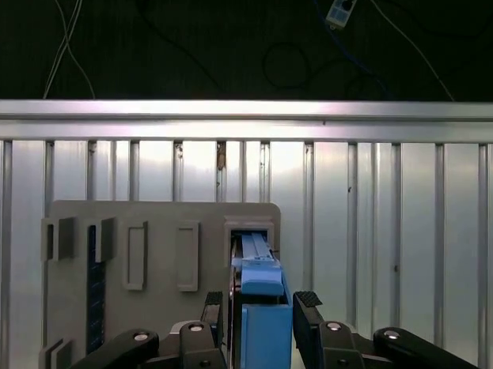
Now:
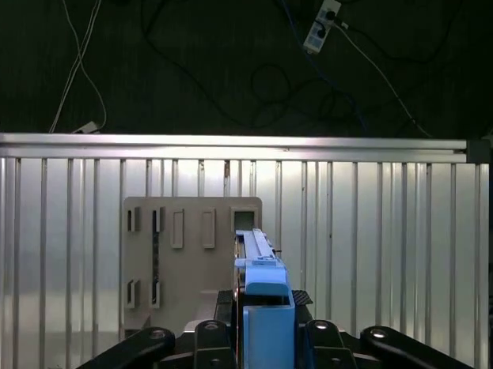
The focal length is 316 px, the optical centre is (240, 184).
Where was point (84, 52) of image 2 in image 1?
[71, 33]
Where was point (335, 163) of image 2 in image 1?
[404, 146]
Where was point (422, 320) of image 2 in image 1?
out of view
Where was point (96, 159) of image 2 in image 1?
[6, 140]
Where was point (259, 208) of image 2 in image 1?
[277, 223]
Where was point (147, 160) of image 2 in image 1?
[89, 141]
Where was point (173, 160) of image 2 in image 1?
[132, 142]
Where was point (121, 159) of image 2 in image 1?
[47, 140]
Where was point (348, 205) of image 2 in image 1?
[428, 218]
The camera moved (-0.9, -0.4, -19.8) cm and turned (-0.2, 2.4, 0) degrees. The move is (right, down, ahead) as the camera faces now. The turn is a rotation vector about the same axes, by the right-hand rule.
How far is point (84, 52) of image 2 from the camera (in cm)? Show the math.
Match in image 1: (71, 33)
Lens distortion: small
With the camera's turn undone = (71, 33) rotated by (0.2, -2.4, 0) degrees = (53, 28)
Parallax in x = 53 - 84 = -31 px
Pixels from centre = 53 - 240 = -187 px
Depth = (focal length * move right - pixels from centre * move ahead) / parallax = (316 * (-0.9) - (-187) * (-19.8)) / (-31) = (-284.4 - 3702.6) / (-31) = -3987 / (-31) = 128.6 cm
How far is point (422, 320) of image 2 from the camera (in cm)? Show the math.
Match in image 1: out of view, so can't triangulate
Depth ~ 48.8 cm
